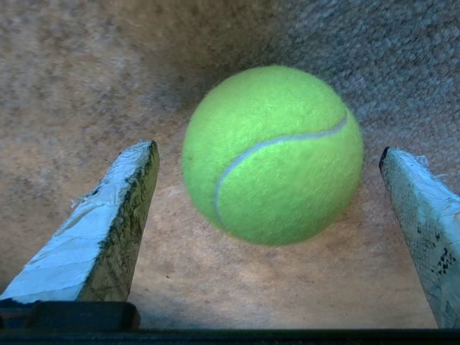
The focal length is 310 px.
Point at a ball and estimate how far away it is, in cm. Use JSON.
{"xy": [272, 155], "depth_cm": 9.1}
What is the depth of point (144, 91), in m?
0.14
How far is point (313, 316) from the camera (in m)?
0.30
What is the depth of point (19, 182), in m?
0.20
